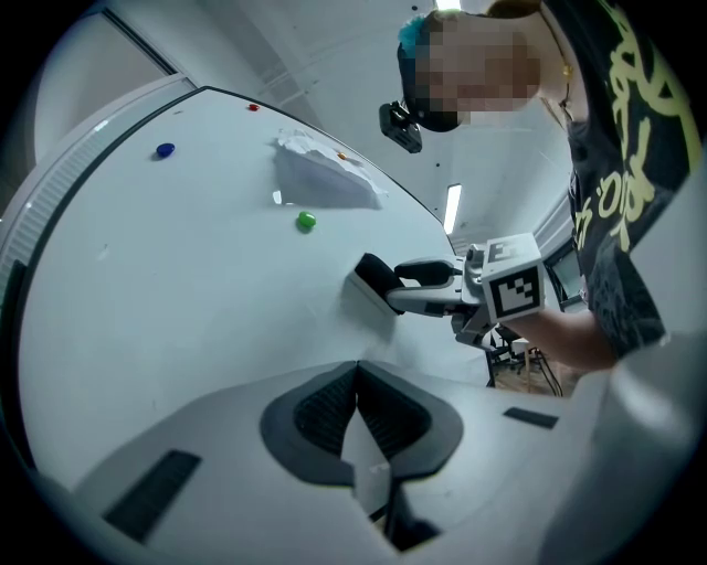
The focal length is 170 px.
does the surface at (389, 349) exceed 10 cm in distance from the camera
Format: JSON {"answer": true}
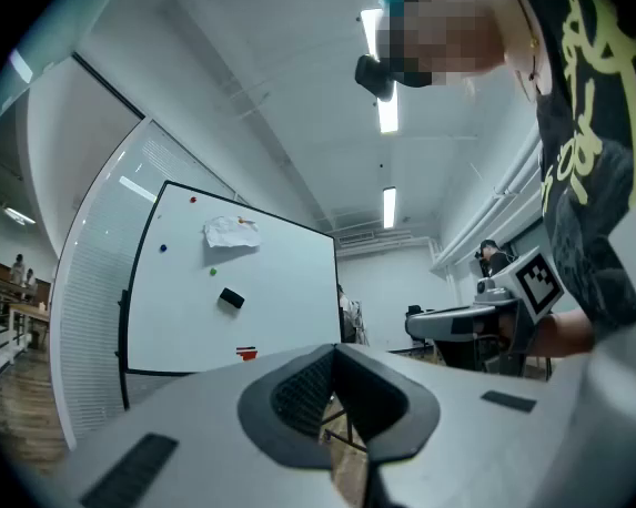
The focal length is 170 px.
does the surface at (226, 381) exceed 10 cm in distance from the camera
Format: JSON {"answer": false}
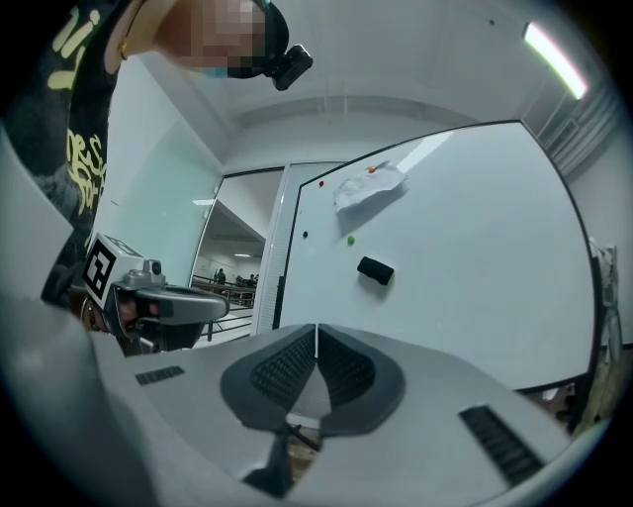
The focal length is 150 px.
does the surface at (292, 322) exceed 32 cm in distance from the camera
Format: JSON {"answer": true}
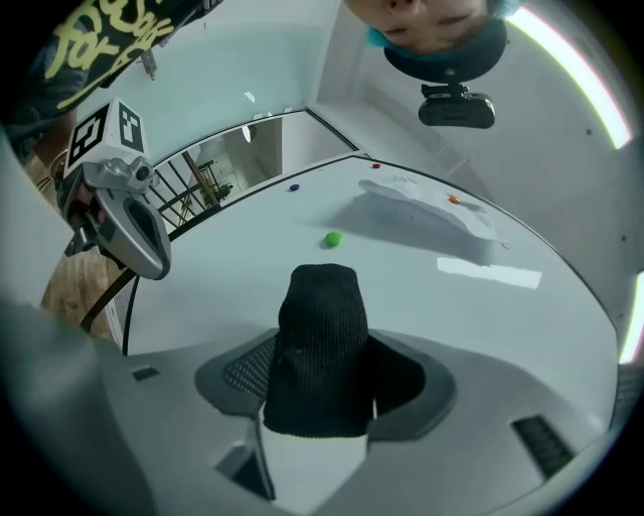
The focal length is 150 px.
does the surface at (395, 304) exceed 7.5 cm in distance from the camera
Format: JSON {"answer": true}
